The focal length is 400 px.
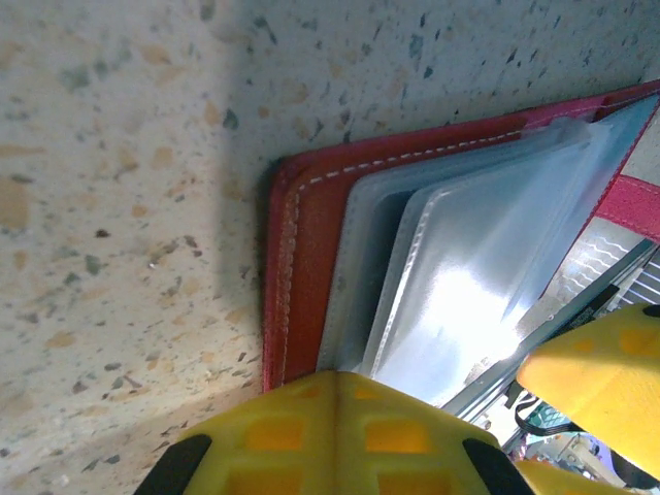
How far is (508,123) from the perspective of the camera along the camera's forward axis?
0.089m

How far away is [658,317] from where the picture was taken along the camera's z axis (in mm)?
113

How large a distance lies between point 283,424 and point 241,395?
1.7cm

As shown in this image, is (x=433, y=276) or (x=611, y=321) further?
(x=611, y=321)

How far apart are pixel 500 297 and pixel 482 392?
0.552 ft

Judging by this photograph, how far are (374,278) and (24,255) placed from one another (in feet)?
0.194

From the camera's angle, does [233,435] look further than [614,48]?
No

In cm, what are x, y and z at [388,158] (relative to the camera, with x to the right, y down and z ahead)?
(1.0, -1.5, 6.9)

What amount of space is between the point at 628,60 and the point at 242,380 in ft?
0.476

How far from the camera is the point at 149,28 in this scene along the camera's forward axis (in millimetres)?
39

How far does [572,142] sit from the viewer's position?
10.7 centimetres

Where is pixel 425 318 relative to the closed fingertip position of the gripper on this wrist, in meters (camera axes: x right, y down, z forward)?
(0.023, -0.016, 0.010)

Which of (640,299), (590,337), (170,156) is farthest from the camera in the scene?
(640,299)

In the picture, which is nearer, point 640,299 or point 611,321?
point 611,321

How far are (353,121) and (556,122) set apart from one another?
0.233ft

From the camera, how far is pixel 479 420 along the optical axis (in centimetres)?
34.3

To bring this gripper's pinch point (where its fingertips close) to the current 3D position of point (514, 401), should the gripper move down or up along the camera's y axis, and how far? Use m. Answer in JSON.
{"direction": "down", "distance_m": 0.109}

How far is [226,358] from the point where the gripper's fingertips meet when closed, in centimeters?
3.1

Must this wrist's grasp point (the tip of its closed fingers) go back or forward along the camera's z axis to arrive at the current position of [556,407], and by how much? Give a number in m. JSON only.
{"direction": "forward", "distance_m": 0.029}

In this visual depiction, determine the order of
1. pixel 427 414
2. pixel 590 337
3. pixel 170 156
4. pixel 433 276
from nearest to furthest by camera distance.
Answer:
pixel 170 156 < pixel 427 414 < pixel 433 276 < pixel 590 337

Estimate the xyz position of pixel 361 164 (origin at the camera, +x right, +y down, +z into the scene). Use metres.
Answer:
(0.005, -0.013, 0.065)

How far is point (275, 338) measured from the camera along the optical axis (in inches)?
2.93

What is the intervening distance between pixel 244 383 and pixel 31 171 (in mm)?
57

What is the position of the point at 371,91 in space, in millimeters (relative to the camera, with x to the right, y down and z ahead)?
(6, -24, 62)

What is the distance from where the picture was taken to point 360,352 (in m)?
0.096

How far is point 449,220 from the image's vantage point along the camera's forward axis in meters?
0.082

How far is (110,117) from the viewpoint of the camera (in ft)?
0.134
